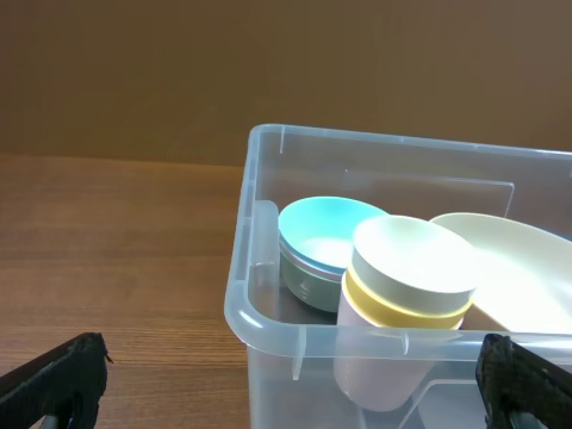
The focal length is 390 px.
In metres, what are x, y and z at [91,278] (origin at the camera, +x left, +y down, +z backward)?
(0.183, 0.060, -0.366)

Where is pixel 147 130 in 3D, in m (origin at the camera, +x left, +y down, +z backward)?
(0.207, -0.126, -0.583)

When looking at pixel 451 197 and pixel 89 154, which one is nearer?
pixel 451 197

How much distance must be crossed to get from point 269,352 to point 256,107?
476 mm

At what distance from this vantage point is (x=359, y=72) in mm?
558

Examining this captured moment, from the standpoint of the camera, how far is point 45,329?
309mm

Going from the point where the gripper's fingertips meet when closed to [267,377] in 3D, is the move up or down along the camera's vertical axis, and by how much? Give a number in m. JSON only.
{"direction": "down", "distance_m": 0.042}

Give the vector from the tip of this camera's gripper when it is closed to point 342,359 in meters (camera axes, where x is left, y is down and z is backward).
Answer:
(-0.023, 0.028, -0.070)

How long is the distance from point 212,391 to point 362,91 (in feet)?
1.511

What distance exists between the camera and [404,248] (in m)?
0.224

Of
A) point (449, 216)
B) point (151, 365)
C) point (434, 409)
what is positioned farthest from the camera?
point (449, 216)

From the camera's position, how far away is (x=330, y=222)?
399mm

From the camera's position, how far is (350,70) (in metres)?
0.557

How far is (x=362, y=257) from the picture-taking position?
0.687ft

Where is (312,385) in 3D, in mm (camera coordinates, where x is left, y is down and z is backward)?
(-13, 80, -180)

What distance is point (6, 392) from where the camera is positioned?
6.6 centimetres

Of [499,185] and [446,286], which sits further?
[499,185]

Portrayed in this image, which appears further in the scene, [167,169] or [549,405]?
[167,169]

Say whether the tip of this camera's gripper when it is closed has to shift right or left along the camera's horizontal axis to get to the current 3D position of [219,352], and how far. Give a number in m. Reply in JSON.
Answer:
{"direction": "left", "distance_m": 0.053}

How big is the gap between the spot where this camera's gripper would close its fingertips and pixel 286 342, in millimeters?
58

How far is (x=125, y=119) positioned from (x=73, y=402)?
555 millimetres

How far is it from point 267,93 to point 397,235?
15.54 inches

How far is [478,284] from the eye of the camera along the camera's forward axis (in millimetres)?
206

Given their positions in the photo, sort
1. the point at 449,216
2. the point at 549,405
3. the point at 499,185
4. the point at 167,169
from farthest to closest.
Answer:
1. the point at 167,169
2. the point at 499,185
3. the point at 449,216
4. the point at 549,405

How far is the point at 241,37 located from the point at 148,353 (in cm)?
41.9

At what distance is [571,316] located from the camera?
34.0cm

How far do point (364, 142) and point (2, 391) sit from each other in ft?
1.181
